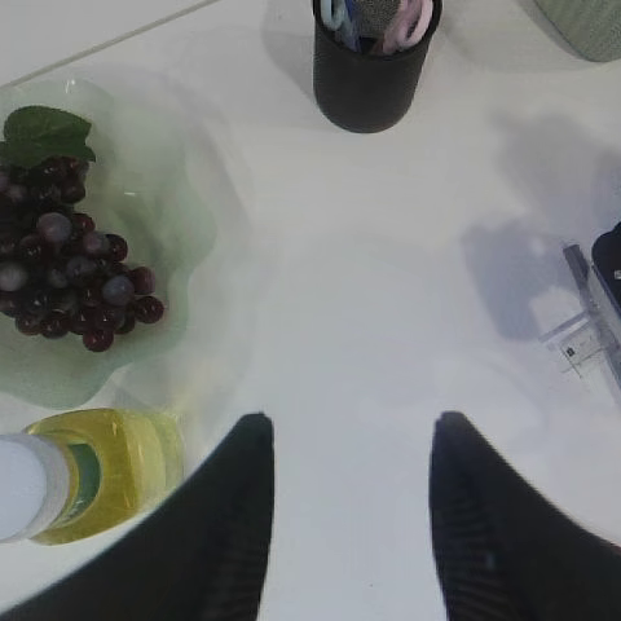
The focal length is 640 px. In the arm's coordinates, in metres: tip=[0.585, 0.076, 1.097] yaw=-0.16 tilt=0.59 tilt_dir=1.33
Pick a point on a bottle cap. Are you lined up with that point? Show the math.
Bottle cap: pixel (7, 485)
Spot straight below the gripper: (320, 436)
Offset right in the picture ≈ -0.121 m
Offset up in the picture ≈ -0.015 m
Picture right, in the arm's axes = (cos(yaw), sin(yaw)) = (cos(-0.16), sin(-0.16)) = (0.987, -0.159)
Picture up, in the arm's axes = (-sin(yaw), cos(yaw)) = (0.159, 0.987)
Move = offset right × picture right + offset up × picture up = -0.121 × (0.987, -0.159) + (-0.015) × (0.159, 0.987) = (-0.122, 0.004) m
New position = tip + move = (0.585, 0.076) + (-0.122, 0.004) = (0.463, 0.080) m
Distance to move = √((-0.122)² + 0.004²) = 0.122 m
Lined up (within 0.02 m)? 0.122 ≥ 0.02, so no
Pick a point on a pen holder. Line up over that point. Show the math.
Pen holder: pixel (365, 89)
Spot straight below the gripper: (320, 436)
Offset right in the picture ≈ 0.026 m
Offset up in the picture ≈ 0.235 m
Picture right, in the arm's axes = (cos(yaw), sin(yaw)) = (cos(-0.16), sin(-0.16)) = (0.987, -0.159)
Picture up, in the arm's axes = (-sin(yaw), cos(yaw)) = (0.159, 0.987)
Move = offset right × picture right + offset up × picture up = 0.026 × (0.987, -0.159) + 0.235 × (0.159, 0.987) = (0.063, 0.228) m
New position = tip + move = (0.585, 0.076) + (0.063, 0.228) = (0.648, 0.304) m
Distance to move = √(0.063² + 0.228²) = 0.237 m
Lined up before moving (within 0.02 m)? 0.237 ≥ 0.02, so no
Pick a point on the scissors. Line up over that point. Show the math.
Scissors: pixel (409, 25)
Spot straight below the gripper: (320, 436)
Offset right in the picture ≈ 0.050 m
Offset up in the picture ≈ 0.255 m
Picture right, in the arm's axes = (cos(yaw), sin(yaw)) = (cos(-0.16), sin(-0.16)) = (0.987, -0.159)
Picture up, in the arm's axes = (-sin(yaw), cos(yaw)) = (0.159, 0.987)
Move = offset right × picture right + offset up × picture up = 0.050 × (0.987, -0.159) + 0.255 × (0.159, 0.987) = (0.090, 0.244) m
New position = tip + move = (0.585, 0.076) + (0.090, 0.244) = (0.675, 0.320) m
Distance to move = √(0.090² + 0.244²) = 0.260 m
Lined up before moving (within 0.02 m)? 0.260 ≥ 0.02, so no
